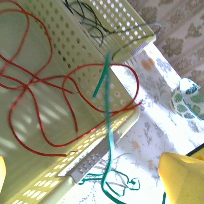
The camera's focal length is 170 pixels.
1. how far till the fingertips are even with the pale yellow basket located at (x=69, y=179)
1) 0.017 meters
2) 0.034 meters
2
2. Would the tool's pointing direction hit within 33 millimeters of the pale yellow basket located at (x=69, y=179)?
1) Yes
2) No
2
